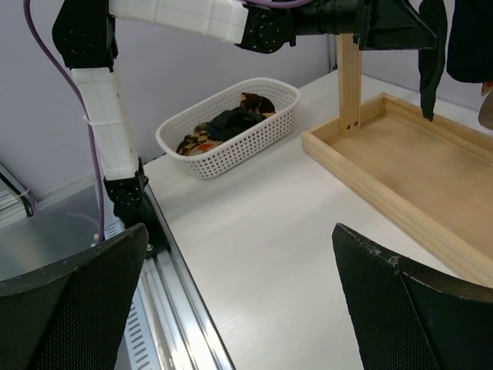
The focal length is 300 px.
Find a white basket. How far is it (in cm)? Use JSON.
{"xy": [208, 165], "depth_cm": 66.8}
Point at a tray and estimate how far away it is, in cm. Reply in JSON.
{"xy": [424, 171], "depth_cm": 56.8}
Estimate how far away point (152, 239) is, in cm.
59.4
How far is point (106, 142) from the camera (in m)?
0.48
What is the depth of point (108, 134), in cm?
46.9
